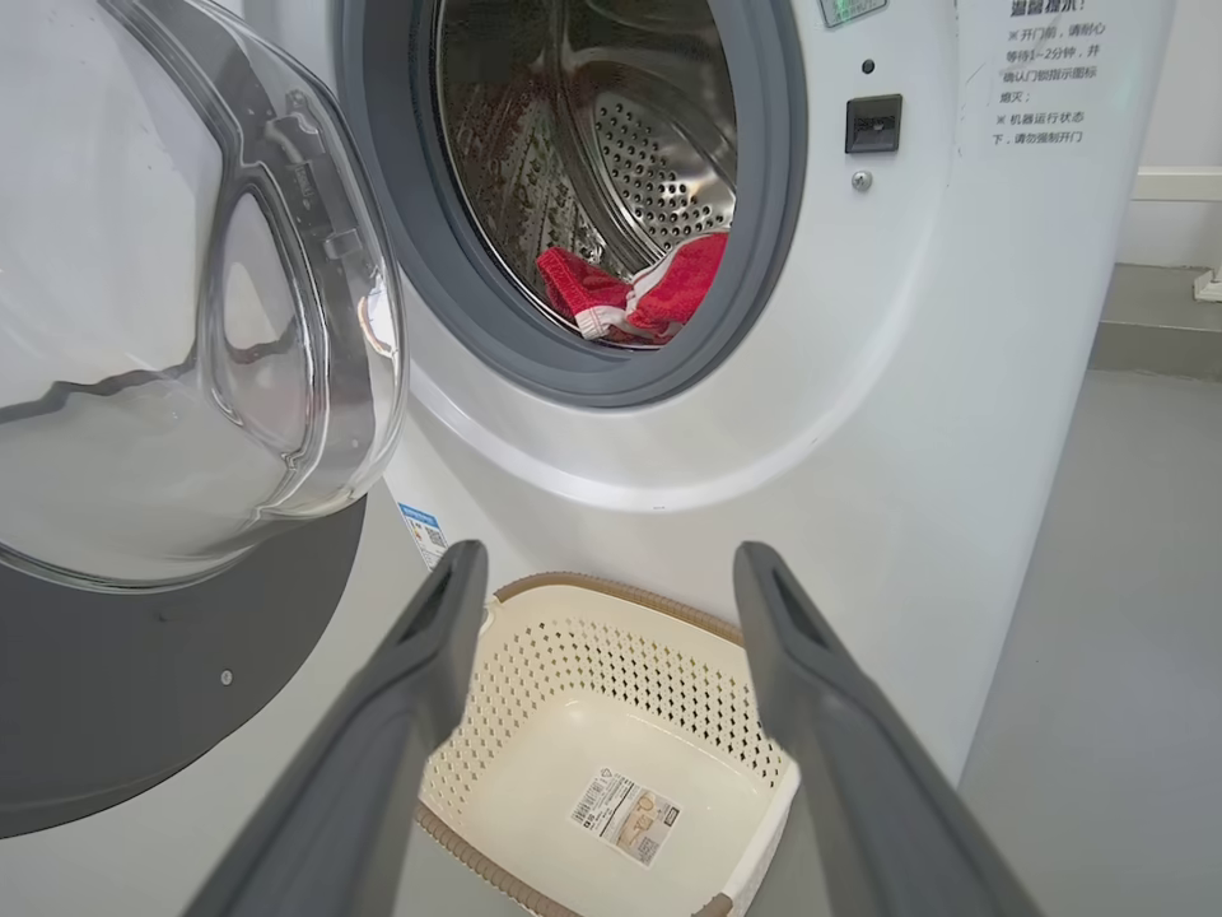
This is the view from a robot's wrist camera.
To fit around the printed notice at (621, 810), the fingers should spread 5.2 cm.
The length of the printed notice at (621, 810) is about 7.8 cm.
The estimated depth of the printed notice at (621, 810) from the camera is 52.9 cm.
